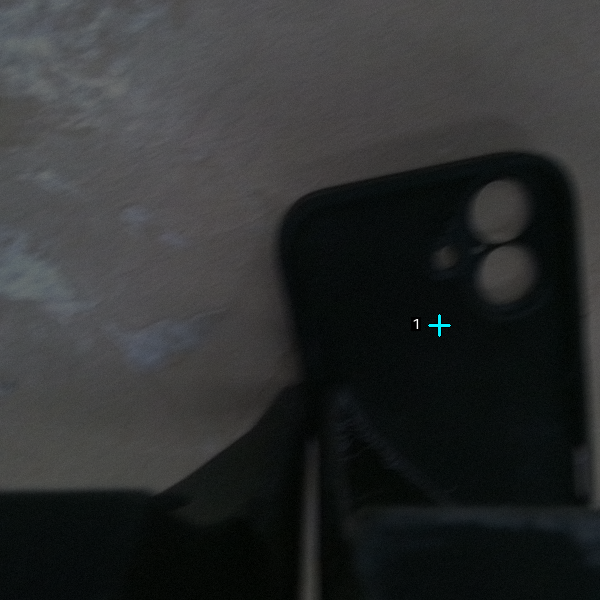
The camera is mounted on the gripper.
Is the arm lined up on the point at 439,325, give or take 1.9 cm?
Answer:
Nope.
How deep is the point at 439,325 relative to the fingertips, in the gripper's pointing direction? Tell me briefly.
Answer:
Something like 1.6 cm.
